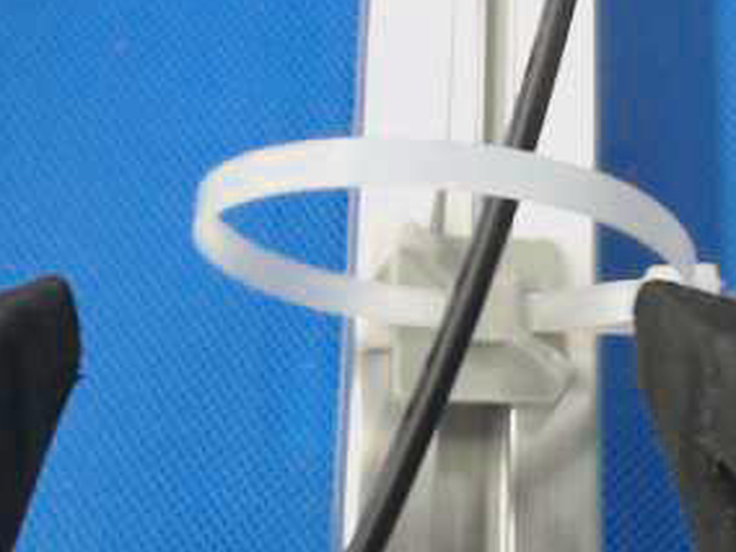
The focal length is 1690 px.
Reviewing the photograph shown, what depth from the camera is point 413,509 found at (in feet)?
0.625

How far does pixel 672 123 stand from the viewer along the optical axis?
0.757 feet

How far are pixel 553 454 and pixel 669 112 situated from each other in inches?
2.59

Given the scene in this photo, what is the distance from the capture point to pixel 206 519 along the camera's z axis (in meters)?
0.210

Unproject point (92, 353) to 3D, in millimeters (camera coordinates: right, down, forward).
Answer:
(-36, 10, 218)

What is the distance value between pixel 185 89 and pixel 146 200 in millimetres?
17

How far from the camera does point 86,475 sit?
0.212 m

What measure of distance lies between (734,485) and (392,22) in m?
0.094

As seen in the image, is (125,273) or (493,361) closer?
(493,361)

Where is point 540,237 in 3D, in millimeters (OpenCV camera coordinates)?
(20, -4, 192)

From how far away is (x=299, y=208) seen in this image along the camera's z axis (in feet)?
0.744

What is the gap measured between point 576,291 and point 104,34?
0.085m

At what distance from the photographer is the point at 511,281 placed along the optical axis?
19.0 cm

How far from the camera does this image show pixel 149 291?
0.221 m

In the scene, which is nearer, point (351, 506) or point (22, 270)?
point (351, 506)

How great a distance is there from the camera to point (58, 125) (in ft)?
0.755

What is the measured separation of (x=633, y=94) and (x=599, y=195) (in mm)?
87

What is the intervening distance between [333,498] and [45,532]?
36 mm

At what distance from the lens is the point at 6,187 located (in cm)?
22.6

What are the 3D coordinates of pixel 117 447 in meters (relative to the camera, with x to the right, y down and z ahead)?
(-0.032, 0.022, 0.213)
